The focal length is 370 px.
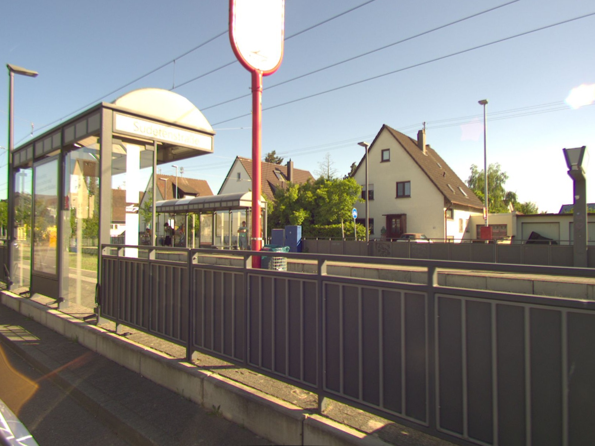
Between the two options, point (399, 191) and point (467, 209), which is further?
point (467, 209)

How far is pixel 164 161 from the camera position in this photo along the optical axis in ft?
22.1

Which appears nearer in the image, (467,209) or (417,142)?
(467,209)

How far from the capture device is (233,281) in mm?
10244

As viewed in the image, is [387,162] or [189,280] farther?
[387,162]

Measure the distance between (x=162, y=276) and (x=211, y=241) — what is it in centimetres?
967

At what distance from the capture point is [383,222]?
30.2 m

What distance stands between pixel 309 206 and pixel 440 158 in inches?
686

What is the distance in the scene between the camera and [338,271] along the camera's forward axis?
40.5 ft

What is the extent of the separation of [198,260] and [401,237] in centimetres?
1405

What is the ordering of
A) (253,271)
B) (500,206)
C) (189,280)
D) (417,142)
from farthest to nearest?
(500,206)
(417,142)
(253,271)
(189,280)

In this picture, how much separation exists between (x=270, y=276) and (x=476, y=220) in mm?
26065

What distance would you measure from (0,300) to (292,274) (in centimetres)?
849

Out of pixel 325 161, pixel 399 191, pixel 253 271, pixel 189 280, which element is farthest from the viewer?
pixel 325 161

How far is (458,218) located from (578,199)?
19802mm

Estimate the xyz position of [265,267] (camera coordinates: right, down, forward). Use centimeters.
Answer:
(-126, 168, 1448)

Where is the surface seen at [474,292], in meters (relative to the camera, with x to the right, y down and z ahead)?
(4.02, 1.54, 8.53)

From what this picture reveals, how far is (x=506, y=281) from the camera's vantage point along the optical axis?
364 inches

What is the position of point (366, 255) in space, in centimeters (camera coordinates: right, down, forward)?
(272, 125, 1470)

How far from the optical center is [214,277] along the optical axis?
11.0 metres

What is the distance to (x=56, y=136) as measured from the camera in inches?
218

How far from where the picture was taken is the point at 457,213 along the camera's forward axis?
97.3 feet

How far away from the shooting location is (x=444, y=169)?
3544cm
